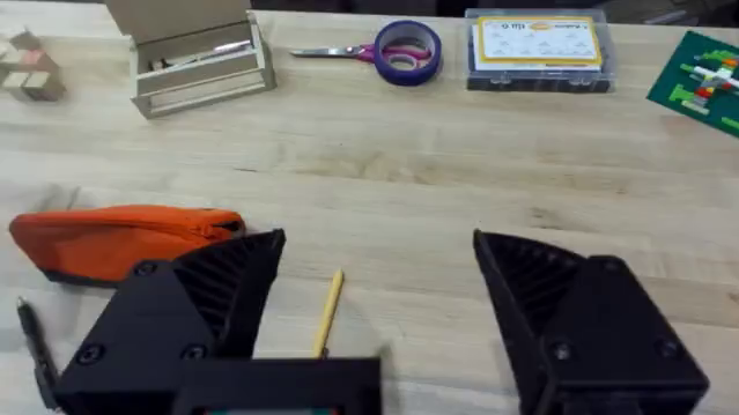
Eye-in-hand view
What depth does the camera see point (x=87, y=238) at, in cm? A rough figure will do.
43 centimetres.
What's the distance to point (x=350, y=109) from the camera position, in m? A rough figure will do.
0.58 metres.
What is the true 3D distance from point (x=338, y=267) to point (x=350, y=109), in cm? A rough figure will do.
23 centimetres.
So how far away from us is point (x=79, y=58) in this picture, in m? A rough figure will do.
0.68 metres.
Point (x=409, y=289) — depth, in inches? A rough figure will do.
18 inches.
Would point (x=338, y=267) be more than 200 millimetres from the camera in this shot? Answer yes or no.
Yes.
